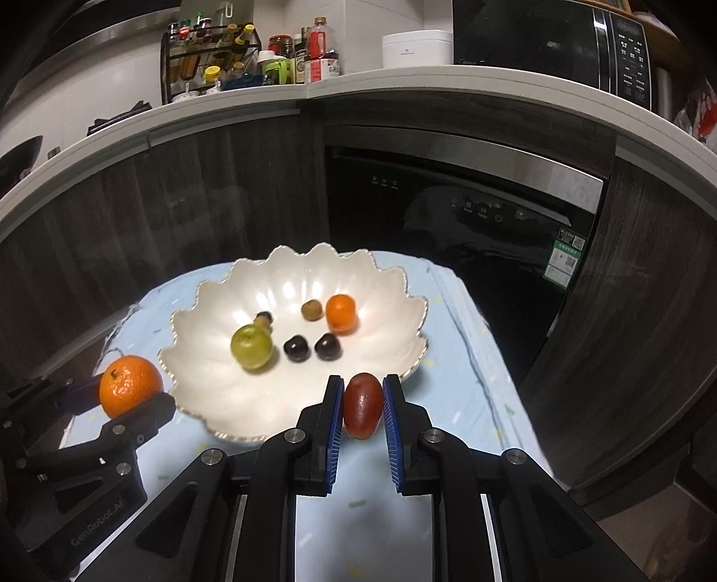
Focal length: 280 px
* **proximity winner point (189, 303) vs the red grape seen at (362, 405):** the red grape seen at (362, 405)
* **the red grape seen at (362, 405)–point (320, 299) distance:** 27.4 cm
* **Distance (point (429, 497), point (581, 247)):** 35.7 cm
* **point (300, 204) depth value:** 67.9 cm
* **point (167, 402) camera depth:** 12.3 cm
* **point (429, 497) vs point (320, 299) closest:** point (429, 497)
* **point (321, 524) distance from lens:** 17.1 cm
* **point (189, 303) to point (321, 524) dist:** 38.2 cm
